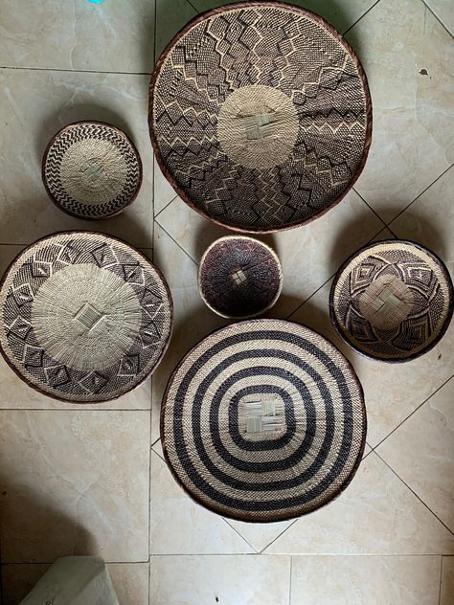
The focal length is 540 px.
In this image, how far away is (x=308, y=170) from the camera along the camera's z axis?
5.24 ft

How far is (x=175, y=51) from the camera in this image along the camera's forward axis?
1524 millimetres

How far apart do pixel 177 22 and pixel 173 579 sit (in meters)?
1.74

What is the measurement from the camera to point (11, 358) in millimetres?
1524

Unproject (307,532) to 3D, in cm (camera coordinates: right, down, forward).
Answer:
(26, 73, 171)

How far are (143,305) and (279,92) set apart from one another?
29.5 inches

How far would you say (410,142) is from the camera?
1692 mm

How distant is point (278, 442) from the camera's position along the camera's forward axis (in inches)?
64.4

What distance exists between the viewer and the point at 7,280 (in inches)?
59.6

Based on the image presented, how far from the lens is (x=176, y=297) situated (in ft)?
5.51

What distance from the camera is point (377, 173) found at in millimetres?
1692

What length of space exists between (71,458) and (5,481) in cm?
22

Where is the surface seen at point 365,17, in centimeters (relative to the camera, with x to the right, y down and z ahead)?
(43, -88, 167)

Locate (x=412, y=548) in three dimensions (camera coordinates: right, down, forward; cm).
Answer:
(60, 79, 174)

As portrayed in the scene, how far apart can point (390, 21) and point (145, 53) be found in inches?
30.1

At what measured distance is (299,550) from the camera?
1.72 metres

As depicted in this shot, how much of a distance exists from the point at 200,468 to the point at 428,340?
0.77 metres

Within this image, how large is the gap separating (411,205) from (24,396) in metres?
1.34
